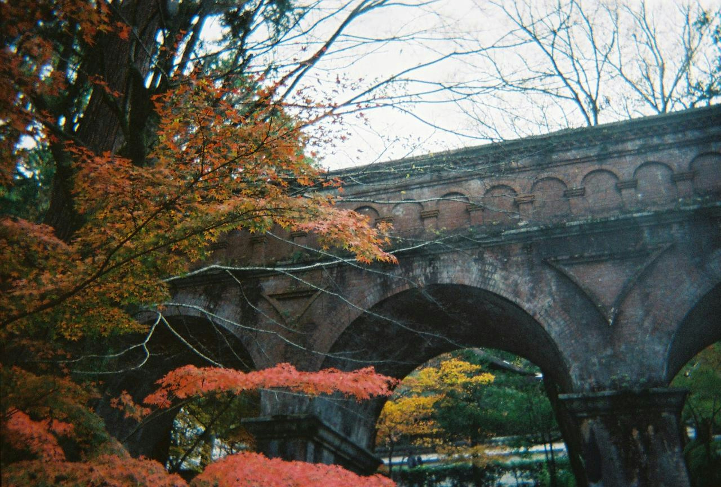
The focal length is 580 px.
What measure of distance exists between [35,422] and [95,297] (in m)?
1.17

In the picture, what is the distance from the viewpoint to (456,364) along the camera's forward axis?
15.3 m

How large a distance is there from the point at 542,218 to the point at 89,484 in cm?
686

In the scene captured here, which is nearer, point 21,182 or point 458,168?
point 458,168

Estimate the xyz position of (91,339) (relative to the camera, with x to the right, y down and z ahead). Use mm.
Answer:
(-2763, 983, 5996)

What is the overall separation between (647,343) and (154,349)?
8.14 meters

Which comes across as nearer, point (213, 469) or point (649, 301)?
point (213, 469)

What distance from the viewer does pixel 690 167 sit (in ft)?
27.4

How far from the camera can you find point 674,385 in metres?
11.7

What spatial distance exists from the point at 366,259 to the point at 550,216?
10.8 feet

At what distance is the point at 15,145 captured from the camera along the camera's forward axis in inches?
161

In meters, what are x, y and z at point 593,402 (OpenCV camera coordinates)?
(2.91, 1.99, 7.29)

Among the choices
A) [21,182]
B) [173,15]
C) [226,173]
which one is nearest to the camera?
[226,173]

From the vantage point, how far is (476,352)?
54.8ft

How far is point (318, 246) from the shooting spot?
380 inches

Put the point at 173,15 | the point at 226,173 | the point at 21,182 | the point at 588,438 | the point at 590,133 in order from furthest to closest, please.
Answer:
the point at 21,182 > the point at 590,133 > the point at 588,438 > the point at 173,15 > the point at 226,173

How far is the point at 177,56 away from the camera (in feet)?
21.3

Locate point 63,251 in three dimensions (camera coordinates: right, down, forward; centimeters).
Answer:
(-242, 7, 475)

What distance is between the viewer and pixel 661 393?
705 centimetres

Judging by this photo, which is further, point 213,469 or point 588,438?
point 588,438

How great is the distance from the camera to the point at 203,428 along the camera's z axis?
14.7m

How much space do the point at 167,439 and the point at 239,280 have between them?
5.39m

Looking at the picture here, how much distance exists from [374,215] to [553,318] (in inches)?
129
